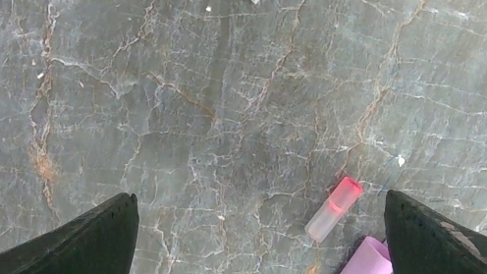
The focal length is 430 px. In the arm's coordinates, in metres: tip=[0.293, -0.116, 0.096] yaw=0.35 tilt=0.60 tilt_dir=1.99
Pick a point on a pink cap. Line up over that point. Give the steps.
Pink cap: at (366, 273)
Going straight down, the gripper lands at: (268, 137)
Error right in the picture: about 0.055 m
Error up in the picture: about -0.075 m
Picture right, in the arm's axes = (cos(yaw), sin(yaw)) = (cos(0.35), sin(0.35)) = (0.939, 0.343)
Picture up, in the arm's axes = (-sin(yaw), cos(yaw)) = (-0.343, 0.939)
Move = error right * picture right + error up * picture up = 0.055 * (0.939, 0.343) + (-0.075) * (-0.343, 0.939) = (0.077, -0.052) m
Goal = tip + move = (0.293, -0.116) + (0.077, -0.052) = (0.370, -0.168) m
Length of the move = sqrt(0.077^2 + (-0.052)^2) = 0.093 m
Already lined up (within 0.02 m)? 0.093 >= 0.02, so no
